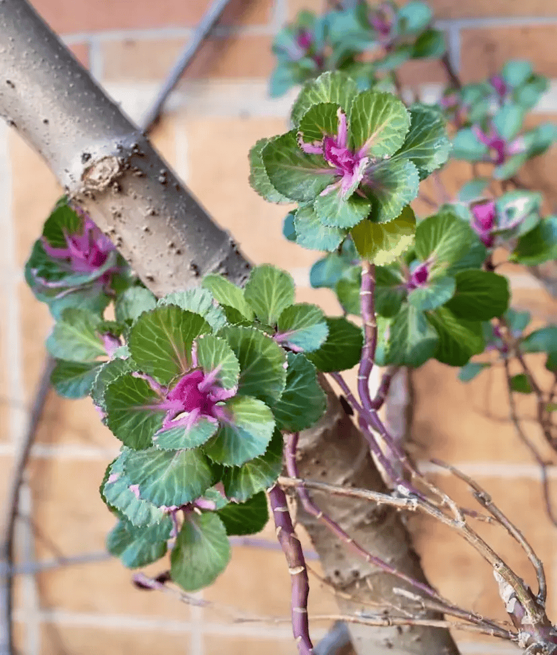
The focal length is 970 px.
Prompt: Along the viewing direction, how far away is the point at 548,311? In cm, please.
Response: 118 centimeters.

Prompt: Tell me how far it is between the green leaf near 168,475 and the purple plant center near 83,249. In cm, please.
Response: 27 centimeters.

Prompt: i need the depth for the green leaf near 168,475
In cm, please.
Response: 55 centimeters.

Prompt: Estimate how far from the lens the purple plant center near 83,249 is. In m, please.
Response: 0.76 meters.

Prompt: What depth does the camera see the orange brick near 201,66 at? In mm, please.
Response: 1184 millimeters.

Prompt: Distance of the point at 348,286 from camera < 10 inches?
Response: No.

